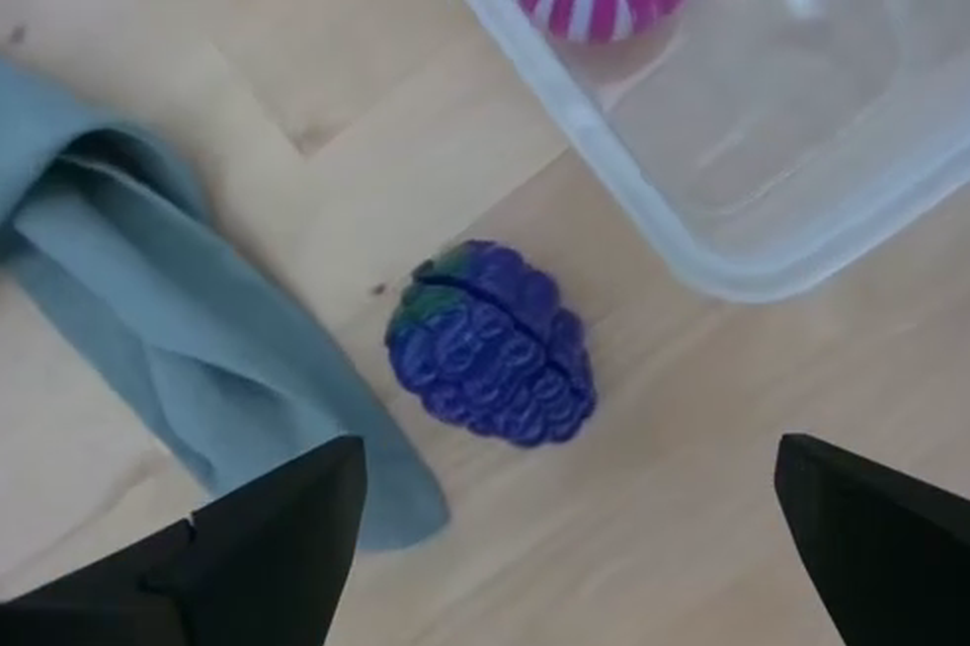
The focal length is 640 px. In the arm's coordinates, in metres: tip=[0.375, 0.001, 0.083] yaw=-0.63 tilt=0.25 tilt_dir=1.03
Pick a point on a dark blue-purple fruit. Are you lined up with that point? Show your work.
Dark blue-purple fruit: at (496, 366)
Where the gripper would land: (564, 408)
Gap right in the picture ≈ -0.017 m
Gap up in the picture ≈ 0.013 m
Picture right, in the arm's axes = (cos(yaw), sin(yaw)) = (cos(-0.63), sin(-0.63)) = (0.808, -0.589)
Picture up, in the arm's axes = (-sin(yaw), cos(yaw)) = (0.589, 0.808)
Move = gap right · picture right + gap up · picture up = -0.017 · (0.808, -0.589) + 0.013 · (0.589, 0.808) = (-0.006, 0.021) m
Target = tip + move = (0.375, 0.001) + (-0.006, 0.021) = (0.369, 0.022) m
Length of the move = √((-0.006)² + 0.021²) = 0.022 m
Lined up (within 0.02 m)? 0.022 ≥ 0.02, so no
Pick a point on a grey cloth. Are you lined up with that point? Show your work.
Grey cloth: at (117, 293)
Where the gripper would land: (564, 408)
Gap right in the picture ≈ -0.125 m
Gap up in the picture ≈ 0.031 m
Picture right, in the arm's axes = (cos(yaw), sin(yaw)) = (cos(-0.63), sin(-0.63)) = (0.808, -0.589)
Picture up, in the arm's axes = (-sin(yaw), cos(yaw)) = (0.589, 0.808)
Move = gap right · picture right + gap up · picture up = -0.125 · (0.808, -0.589) + 0.031 · (0.589, 0.808) = (-0.083, 0.099) m
Target = tip + move = (0.375, 0.001) + (-0.083, 0.099) = (0.292, 0.100) m
Length of the move = √((-0.083)² + 0.099²) = 0.129 m
Lined up (within 0.02 m)? 0.129 ≥ 0.02, so no
